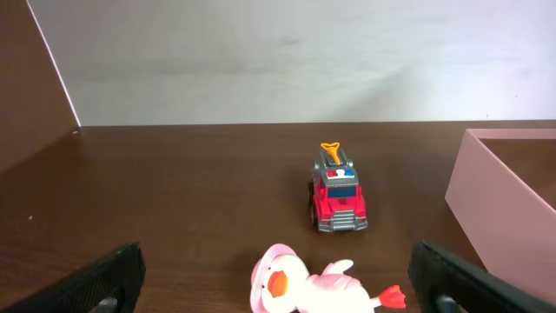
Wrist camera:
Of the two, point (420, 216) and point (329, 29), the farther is point (329, 29).
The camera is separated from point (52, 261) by 323 mm.
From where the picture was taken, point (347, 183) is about 323 mm away.
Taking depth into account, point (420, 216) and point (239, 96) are 425 mm apart.
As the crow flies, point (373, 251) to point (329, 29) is 411 mm.
